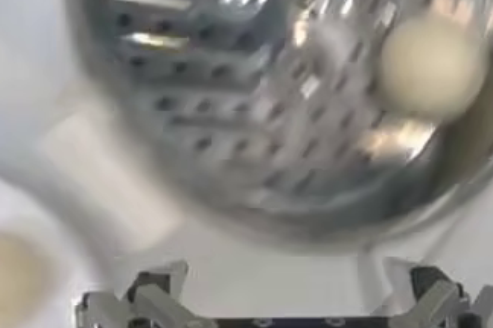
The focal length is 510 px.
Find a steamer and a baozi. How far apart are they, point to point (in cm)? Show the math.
Steamer: pixel (232, 50), depth ~ 30.9 cm
Baozi: pixel (434, 66), depth ~ 31.7 cm
Difference across the image ~ 12.7 cm
Depth difference = 31.7 - 30.9 = 0.8 cm
Straight-line distance = sqrt(difference across the image**2 + depth difference**2) = sqrt(12.7**2 + 0.8**2) = 12.7 cm
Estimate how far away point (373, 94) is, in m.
0.35
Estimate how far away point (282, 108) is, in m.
0.33
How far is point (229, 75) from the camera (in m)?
0.31
